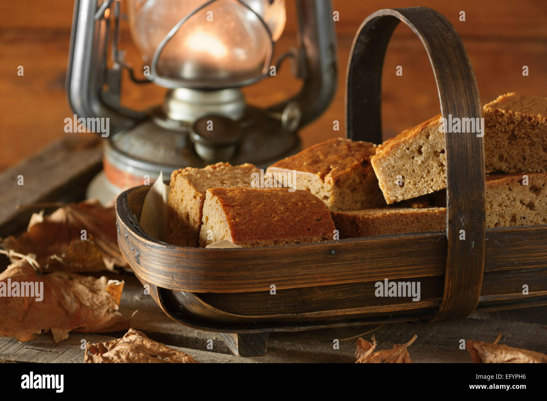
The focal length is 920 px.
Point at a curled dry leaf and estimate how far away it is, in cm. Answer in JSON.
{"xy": [134, 351], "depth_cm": 50.2}
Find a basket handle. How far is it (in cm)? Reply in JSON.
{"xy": [455, 145], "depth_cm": 46.5}
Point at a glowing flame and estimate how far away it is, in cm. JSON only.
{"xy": [207, 44], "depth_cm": 70.5}
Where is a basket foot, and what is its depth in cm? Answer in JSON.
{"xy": [246, 343], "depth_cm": 51.0}
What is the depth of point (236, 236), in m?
0.477
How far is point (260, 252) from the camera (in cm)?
46.3
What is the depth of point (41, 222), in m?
0.640
